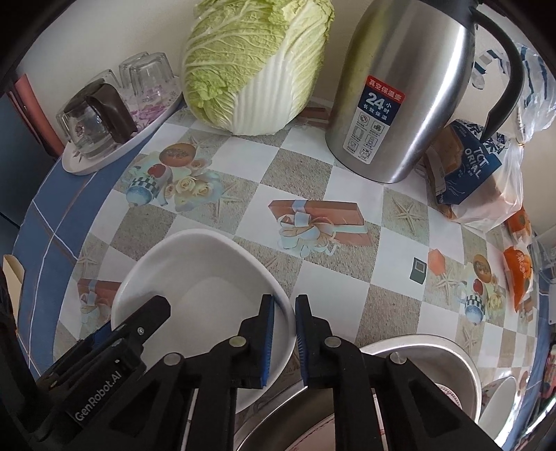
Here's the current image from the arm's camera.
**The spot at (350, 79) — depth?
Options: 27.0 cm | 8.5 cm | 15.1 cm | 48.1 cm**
15.1 cm

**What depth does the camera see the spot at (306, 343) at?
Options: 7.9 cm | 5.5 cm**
7.9 cm

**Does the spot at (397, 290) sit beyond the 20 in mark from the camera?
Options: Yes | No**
No

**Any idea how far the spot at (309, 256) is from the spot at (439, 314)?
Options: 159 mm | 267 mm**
159 mm

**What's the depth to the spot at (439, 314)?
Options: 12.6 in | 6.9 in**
6.9 in

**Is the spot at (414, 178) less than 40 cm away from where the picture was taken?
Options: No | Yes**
Yes

